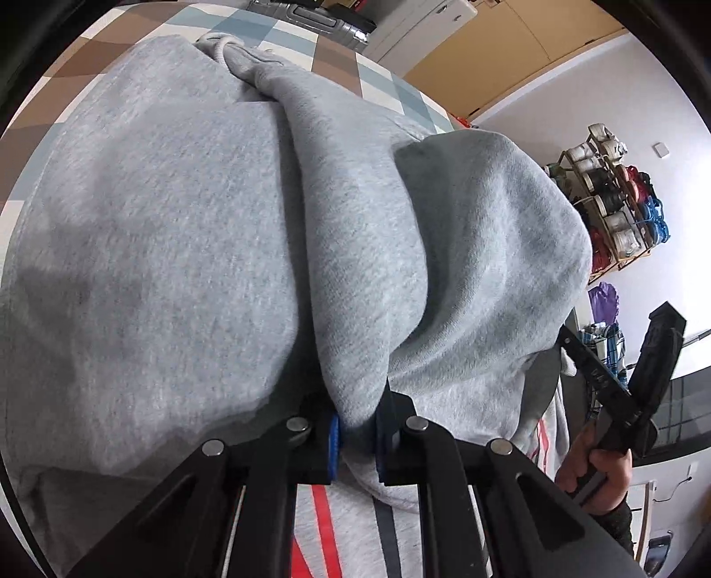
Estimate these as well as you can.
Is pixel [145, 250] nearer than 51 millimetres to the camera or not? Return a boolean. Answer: False
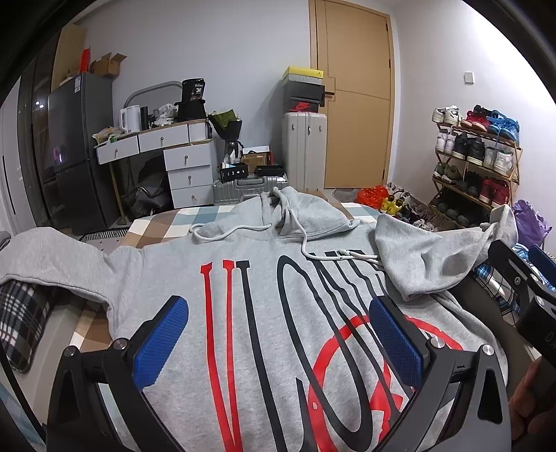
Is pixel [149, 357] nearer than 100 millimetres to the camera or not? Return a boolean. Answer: True
